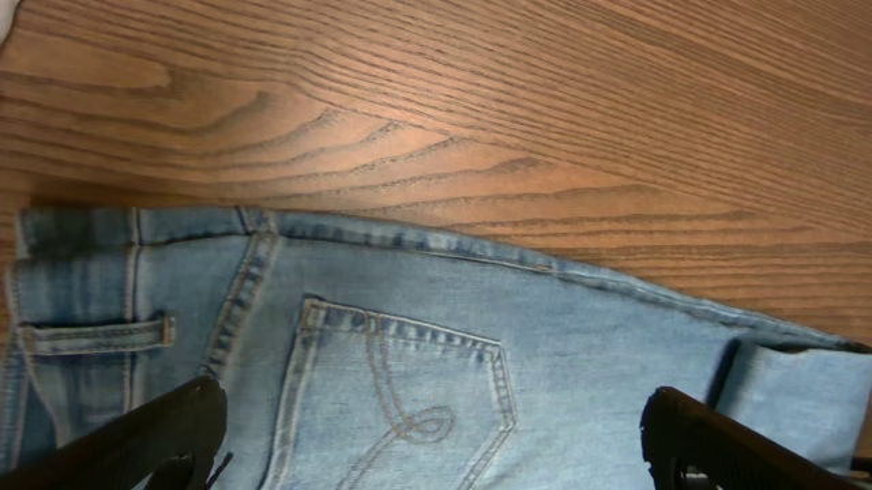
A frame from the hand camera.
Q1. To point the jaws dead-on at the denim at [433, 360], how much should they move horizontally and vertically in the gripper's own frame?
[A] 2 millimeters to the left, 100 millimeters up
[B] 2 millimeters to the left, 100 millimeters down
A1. B

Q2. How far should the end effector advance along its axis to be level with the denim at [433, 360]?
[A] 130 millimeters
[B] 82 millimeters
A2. A

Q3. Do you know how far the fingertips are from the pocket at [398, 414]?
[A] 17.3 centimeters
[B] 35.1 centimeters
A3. A

